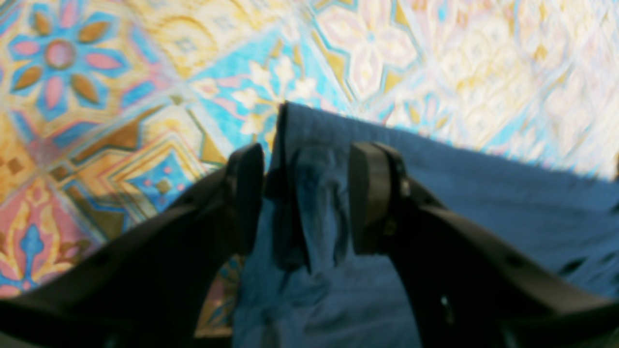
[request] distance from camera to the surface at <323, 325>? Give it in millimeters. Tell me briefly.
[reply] The depth of the surface at <323, 325> is 182mm.
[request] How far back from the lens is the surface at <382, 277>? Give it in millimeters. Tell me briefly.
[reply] From the lens, the surface at <382, 277> is about 189mm away.
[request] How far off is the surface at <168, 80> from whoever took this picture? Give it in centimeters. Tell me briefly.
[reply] In camera coordinates, the surface at <168, 80> has a depth of 16.2cm.
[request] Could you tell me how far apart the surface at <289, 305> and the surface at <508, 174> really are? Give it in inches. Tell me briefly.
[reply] distance from the surface at <289, 305> to the surface at <508, 174> is roughly 8.5in
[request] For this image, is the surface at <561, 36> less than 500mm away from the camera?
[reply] Yep.
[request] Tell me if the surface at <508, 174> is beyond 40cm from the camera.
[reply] Nope.
